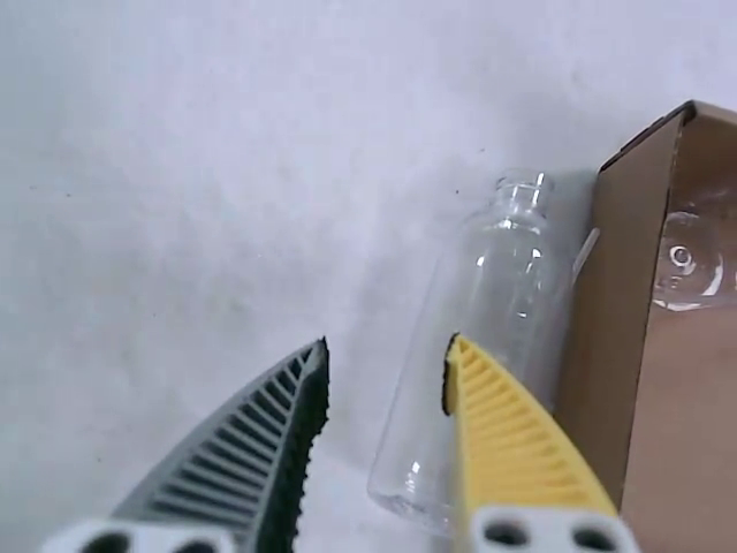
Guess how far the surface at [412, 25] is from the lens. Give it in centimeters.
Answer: 20.1 centimeters
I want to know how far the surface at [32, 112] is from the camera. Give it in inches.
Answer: 7.1 inches
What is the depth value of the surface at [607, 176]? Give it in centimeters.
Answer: 18.4 centimeters
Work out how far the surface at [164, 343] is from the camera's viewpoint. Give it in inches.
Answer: 6.6 inches
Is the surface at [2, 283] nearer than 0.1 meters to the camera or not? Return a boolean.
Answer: False
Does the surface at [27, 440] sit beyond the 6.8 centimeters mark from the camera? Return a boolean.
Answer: True
